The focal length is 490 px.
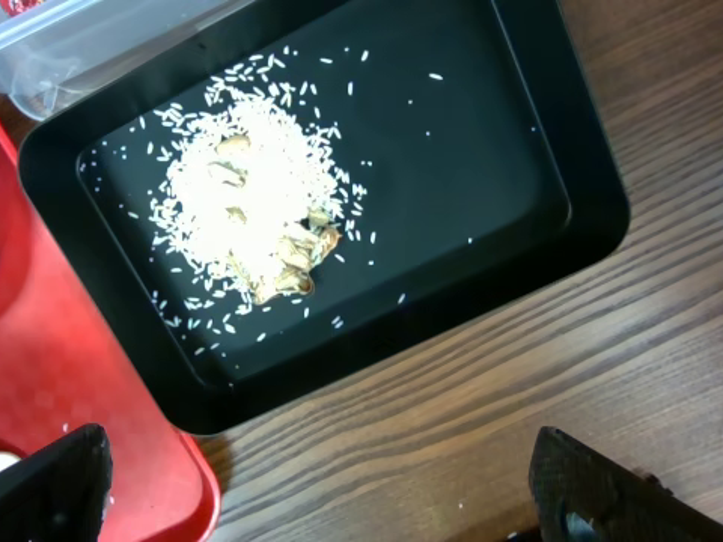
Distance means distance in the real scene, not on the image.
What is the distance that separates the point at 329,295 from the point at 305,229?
0.044 metres

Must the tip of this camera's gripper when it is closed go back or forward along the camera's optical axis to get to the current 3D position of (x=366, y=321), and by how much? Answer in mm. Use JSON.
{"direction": "forward", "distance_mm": 202}

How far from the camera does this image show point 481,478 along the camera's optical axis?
1.077 ft

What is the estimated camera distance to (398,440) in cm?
31.9

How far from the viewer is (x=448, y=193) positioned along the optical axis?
28.3 centimetres

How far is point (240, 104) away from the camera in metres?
0.263

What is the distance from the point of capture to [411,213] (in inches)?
11.17

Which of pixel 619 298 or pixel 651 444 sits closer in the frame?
pixel 619 298

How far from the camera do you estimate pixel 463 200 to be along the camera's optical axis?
0.284 meters

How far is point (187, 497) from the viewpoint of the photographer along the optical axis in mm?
316

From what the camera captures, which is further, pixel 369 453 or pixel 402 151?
pixel 369 453

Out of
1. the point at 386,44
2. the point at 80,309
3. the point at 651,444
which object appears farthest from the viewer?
the point at 651,444

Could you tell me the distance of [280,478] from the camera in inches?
12.58

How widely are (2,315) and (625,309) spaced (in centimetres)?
38.0

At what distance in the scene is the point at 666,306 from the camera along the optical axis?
0.310m

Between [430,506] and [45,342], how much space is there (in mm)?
270

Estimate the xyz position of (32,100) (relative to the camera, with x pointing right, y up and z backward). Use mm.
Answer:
(-180, 93, -250)

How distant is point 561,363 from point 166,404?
9.37 inches

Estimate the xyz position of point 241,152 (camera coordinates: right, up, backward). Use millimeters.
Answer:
(-67, 66, -266)

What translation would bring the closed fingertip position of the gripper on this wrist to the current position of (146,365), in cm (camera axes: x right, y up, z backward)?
(-11.2, -1.8, -17.0)

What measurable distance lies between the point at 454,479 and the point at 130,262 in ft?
0.814

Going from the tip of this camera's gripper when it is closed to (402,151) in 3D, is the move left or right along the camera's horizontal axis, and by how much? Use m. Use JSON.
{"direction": "right", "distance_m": 0.031}

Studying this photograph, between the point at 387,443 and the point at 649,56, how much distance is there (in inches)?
10.63

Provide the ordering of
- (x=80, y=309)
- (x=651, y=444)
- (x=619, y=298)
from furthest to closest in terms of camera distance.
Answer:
(x=651, y=444), (x=619, y=298), (x=80, y=309)

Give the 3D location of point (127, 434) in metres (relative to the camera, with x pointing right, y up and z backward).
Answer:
(-0.152, -0.106, -0.303)

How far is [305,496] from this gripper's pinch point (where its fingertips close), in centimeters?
25.8
